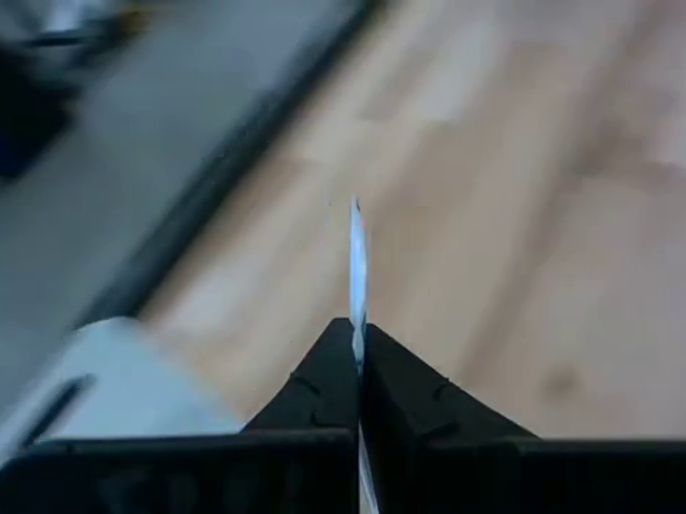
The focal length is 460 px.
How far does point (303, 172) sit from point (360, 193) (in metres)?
0.059

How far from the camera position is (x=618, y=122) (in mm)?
314

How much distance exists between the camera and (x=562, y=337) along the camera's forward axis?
0.831ft

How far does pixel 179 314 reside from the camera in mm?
341

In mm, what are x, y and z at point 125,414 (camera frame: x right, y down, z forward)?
(-141, 102, 289)

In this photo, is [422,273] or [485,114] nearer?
[422,273]

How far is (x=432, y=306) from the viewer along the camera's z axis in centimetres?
28.5

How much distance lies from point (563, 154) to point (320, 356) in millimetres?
286

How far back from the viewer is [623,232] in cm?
27.4

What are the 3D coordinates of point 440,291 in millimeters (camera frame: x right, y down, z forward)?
(60, 22, 288)

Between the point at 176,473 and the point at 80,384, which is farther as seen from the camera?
the point at 80,384

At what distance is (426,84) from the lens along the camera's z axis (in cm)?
38.9

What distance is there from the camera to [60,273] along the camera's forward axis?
1236 mm

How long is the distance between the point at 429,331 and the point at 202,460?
252 mm

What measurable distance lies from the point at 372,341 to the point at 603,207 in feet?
0.813

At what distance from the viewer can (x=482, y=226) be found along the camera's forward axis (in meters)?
0.303

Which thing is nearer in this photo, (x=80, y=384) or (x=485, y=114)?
(x=80, y=384)

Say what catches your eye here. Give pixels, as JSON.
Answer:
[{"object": "packet", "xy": [356, 271]}]
